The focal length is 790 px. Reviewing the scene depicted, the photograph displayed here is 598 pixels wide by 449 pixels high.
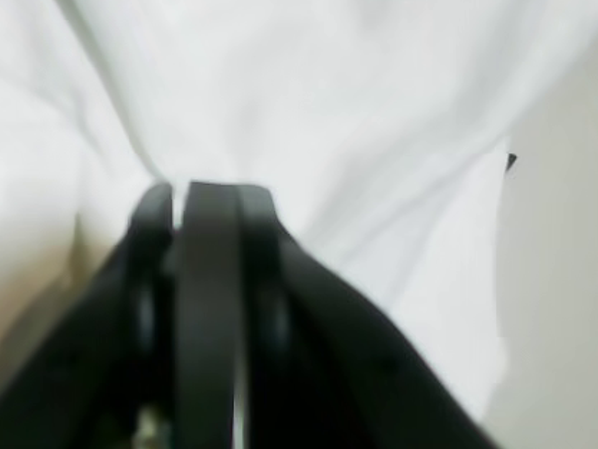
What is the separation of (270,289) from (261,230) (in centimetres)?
1.2

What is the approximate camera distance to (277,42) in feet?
0.63

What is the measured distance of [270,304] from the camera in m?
0.10

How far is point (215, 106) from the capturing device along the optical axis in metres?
0.18

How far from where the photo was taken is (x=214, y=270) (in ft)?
0.31

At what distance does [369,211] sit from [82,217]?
7.1 centimetres

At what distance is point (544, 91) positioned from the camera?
217 millimetres

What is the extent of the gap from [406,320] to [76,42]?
0.344 feet

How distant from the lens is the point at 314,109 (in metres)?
0.20

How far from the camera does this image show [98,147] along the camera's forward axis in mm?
175

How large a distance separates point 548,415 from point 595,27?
105 mm

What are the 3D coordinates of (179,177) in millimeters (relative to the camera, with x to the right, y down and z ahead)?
(-28, -10, 180)

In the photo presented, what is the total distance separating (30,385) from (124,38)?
0.376 ft

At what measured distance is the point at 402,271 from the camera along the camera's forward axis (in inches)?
8.03

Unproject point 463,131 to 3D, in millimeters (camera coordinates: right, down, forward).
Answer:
(42, -23, 213)

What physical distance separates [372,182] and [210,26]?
0.06 meters

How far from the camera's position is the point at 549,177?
8.83 inches

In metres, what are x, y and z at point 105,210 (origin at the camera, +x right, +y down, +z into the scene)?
(-0.043, -0.003, 0.173)
